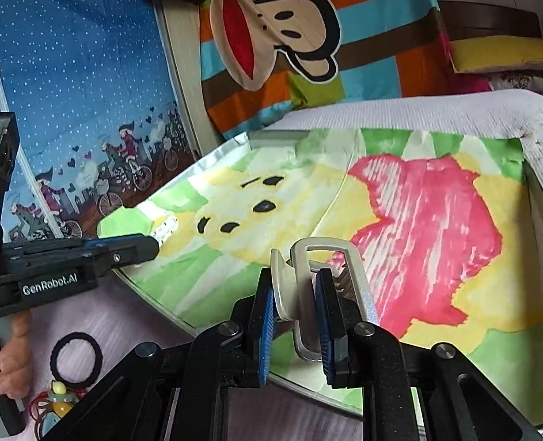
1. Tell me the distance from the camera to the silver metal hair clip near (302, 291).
112 mm
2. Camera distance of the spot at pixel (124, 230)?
238 mm
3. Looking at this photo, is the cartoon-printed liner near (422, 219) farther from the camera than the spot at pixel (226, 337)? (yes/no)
Yes
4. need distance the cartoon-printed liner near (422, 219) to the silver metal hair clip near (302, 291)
138 mm
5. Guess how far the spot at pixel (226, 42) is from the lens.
1150 mm
